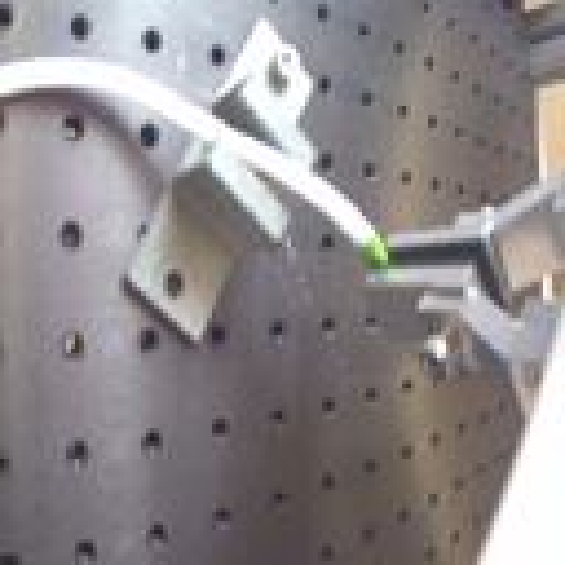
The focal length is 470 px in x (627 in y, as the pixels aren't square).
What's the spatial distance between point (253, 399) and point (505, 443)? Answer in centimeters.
20.0 centimeters
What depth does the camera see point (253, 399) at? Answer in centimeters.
16.4 centimeters
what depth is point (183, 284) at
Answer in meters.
0.147 meters
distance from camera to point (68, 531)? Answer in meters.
0.125 meters
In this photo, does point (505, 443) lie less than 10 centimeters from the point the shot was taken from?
no
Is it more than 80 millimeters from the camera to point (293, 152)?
yes
